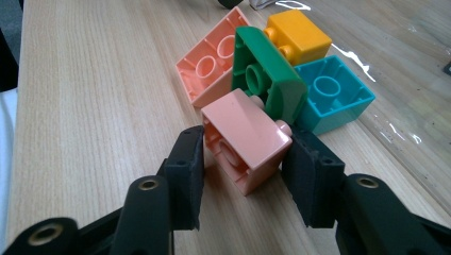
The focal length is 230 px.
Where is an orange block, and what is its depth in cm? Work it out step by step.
Location: (297, 34)
Opposite edges: (274, 15), (318, 59)
Apparent size = sqrt((318 - 274)**2 + (59 - 15)**2) = 62 px
True size ~ 3.4 cm
Distance from the camera = focal length * true size / apparent size = 230 * 3.4 / 62 = 12.6 cm
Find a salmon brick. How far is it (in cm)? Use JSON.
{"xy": [210, 68], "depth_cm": 12.9}
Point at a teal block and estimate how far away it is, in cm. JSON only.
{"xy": [333, 92], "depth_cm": 11.3}
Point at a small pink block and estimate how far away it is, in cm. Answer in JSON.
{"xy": [247, 140], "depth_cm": 7.5}
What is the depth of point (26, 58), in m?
0.146
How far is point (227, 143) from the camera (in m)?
0.081
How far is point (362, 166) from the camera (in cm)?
11.3
